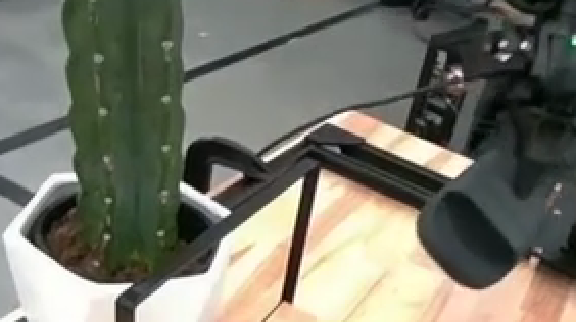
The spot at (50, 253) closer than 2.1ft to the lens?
yes
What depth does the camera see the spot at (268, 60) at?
~12.4ft
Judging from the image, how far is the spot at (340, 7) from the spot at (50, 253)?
~15.4ft
